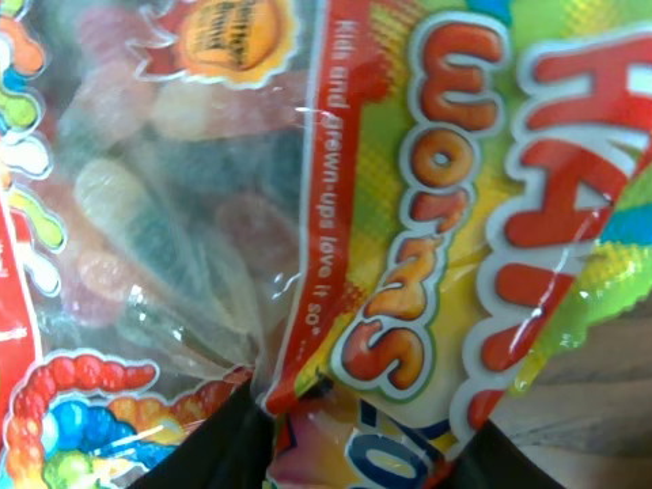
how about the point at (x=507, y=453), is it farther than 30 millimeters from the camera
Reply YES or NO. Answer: YES
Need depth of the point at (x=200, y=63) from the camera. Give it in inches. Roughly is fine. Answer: 4 inches
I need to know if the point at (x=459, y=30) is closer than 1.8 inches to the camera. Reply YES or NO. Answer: NO
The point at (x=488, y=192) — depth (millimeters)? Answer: 82 millimeters
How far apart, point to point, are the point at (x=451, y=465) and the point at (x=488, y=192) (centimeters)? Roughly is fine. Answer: 5 centimeters
